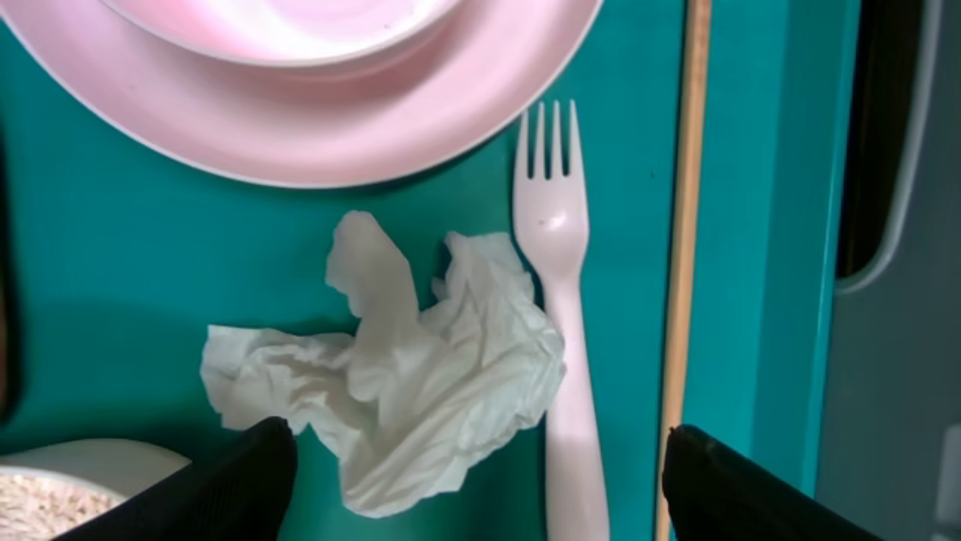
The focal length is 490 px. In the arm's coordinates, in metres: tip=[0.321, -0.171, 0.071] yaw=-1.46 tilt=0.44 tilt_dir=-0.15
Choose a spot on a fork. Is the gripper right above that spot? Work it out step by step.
Fork: at (559, 301)
Spot straight below the gripper: (463, 400)
Error right in the picture ≈ 0.034 m
Error up in the picture ≈ 0.022 m
Picture right, in the arm's axes = (cos(yaw), sin(yaw)) = (cos(-1.46), sin(-1.46)) = (0.111, -0.994)
Picture up, in the arm's axes = (-sin(yaw), cos(yaw)) = (0.994, 0.111)
Move = error right × picture right + error up × picture up = 0.034 × (0.111, -0.994) + 0.022 × (0.994, 0.111) = (0.026, -0.031) m
Goal = tip + move = (0.321, -0.171) + (0.026, -0.031) = (0.347, -0.202) m
Length of the move = √(0.026² + (-0.031)²) = 0.040 m
Lined up (within 0.02 m)? 0.040 ≥ 0.02, so no
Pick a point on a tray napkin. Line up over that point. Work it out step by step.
Tray napkin: at (406, 392)
Spot straight below the gripper: (463, 400)
Error right in the picture ≈ -0.015 m
Error up in the picture ≈ 0.001 m
Picture right, in the arm's axes = (cos(yaw), sin(yaw)) = (cos(-1.46), sin(-1.46)) = (0.111, -0.994)
Picture up, in the arm's axes = (-sin(yaw), cos(yaw)) = (0.994, 0.111)
Move = error right × picture right + error up × picture up = -0.015 × (0.111, -0.994) + 0.001 × (0.994, 0.111) = (-0.001, 0.015) m
Goal = tip + move = (0.321, -0.171) + (-0.001, 0.015) = (0.320, -0.156) m
Length of the move = √((-0.001)² + 0.015²) = 0.015 m
Lined up before moving (within 0.02 m)? 0.015 < 0.02, so yes
